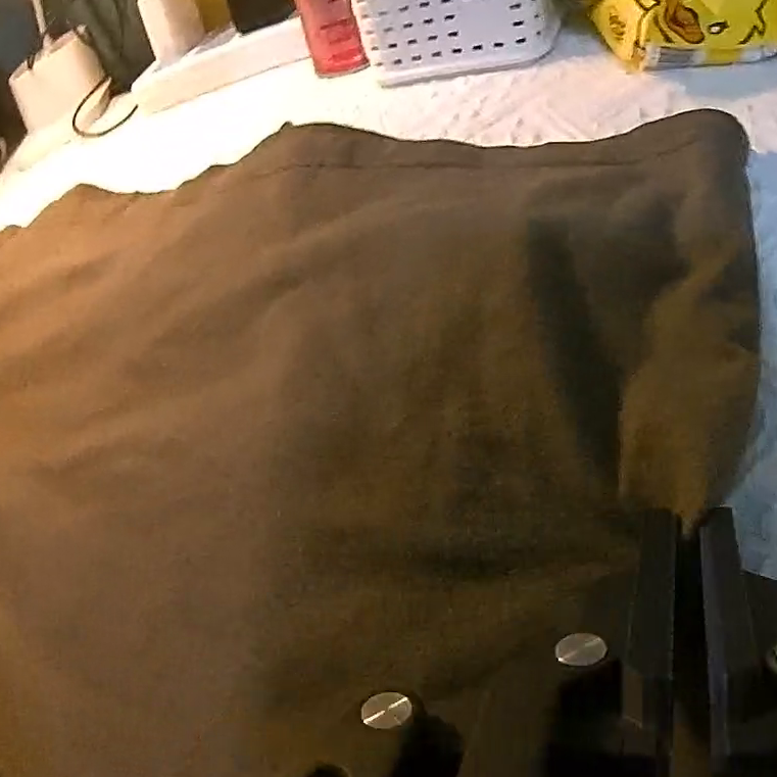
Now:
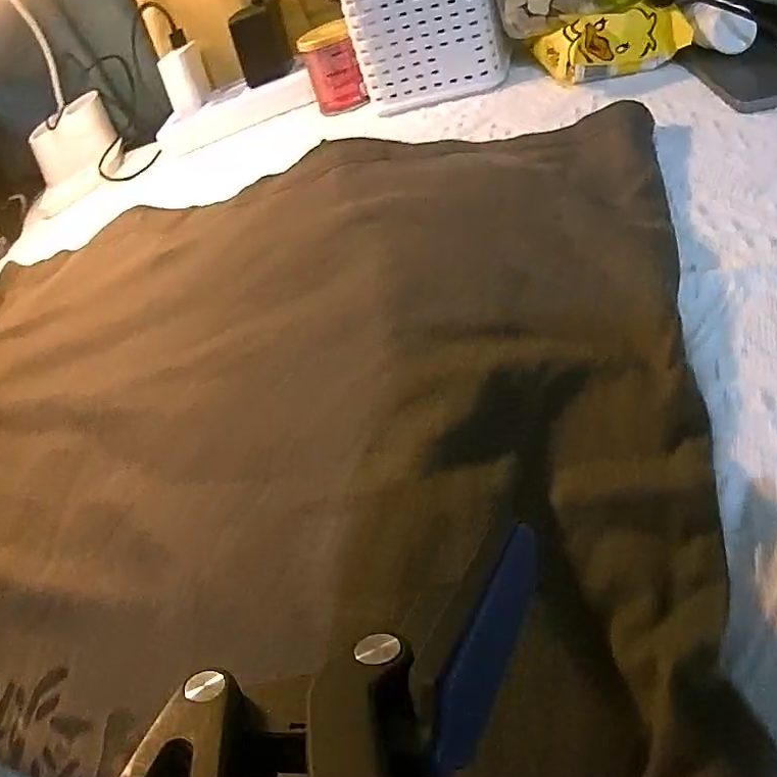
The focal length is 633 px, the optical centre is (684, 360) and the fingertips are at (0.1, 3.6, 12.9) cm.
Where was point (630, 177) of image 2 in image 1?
[704, 249]
